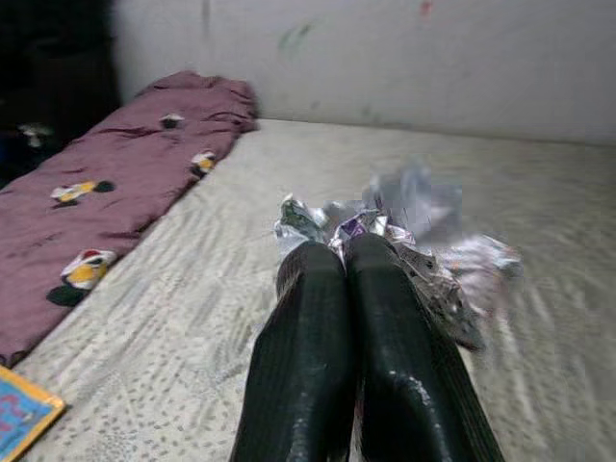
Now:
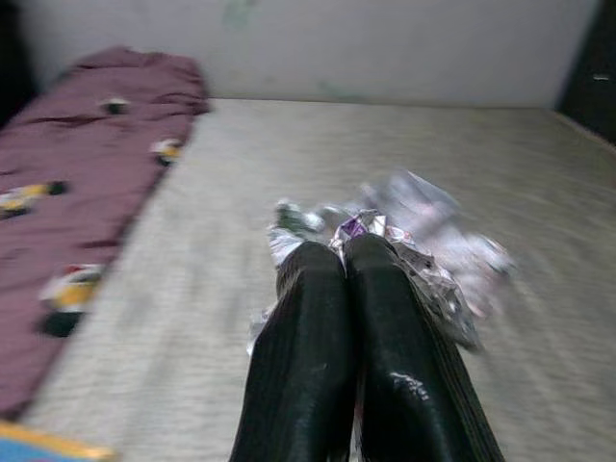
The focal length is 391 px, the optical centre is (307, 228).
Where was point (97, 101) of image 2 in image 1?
[158, 117]
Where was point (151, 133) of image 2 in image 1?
[195, 146]
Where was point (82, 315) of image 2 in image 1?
[89, 291]
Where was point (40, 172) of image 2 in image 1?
[98, 173]
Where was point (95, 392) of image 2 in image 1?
[78, 355]
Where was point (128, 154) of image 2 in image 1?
[170, 163]
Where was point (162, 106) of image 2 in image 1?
[211, 123]
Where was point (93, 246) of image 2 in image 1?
[116, 237]
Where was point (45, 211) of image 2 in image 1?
[90, 204]
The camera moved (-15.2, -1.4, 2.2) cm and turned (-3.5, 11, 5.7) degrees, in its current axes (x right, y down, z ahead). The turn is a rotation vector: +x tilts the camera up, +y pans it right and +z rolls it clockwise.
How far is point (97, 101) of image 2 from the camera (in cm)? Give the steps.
In image 1: (158, 117)
Lens distortion: small
With the camera's turn undone = (158, 117) rotated by (3.5, -11, -5.7) degrees = (47, 99)
Shift in x = 47 - 97 = -50 px
Pixels from centre = 47 - 307 = -260 px
Depth = (focal length × move right - pixels from centre × move ahead) / shift = (391 × (-15.2) - (-260) × 2.2) / (-50) = (-5943.2 - (-572)) / (-50) = -5371.2 / (-50) = 107.4 cm
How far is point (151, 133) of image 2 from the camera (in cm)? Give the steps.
In image 1: (195, 146)
Lens distortion: small
With the camera's turn undone = (195, 146) rotated by (3.5, -11, -5.7) degrees = (96, 130)
Shift in x = 96 - 151 = -55 px
Pixels from centre = 96 - 307 = -211 px
Depth = (focal length × move right - pixels from centre × move ahead) / shift = (391 × (-15.2) - (-211) × 2.2) / (-55) = (-5943.2 - (-464.2)) / (-55) = -5479 / (-55) = 99.6 cm
